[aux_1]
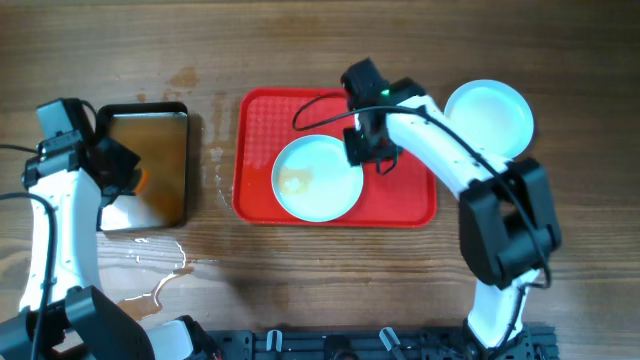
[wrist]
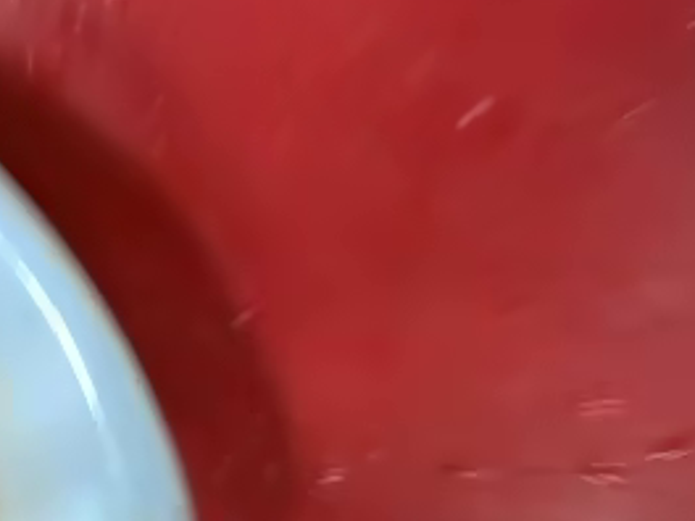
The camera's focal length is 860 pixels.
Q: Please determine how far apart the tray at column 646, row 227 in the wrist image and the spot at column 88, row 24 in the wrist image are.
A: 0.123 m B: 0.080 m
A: B
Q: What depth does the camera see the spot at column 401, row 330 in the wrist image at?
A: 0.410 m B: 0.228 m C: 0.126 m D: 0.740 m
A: C
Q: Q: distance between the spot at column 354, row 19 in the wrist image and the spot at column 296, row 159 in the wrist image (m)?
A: 0.019 m
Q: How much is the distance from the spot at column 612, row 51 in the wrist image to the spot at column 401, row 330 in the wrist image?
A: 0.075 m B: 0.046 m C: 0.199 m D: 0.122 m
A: B
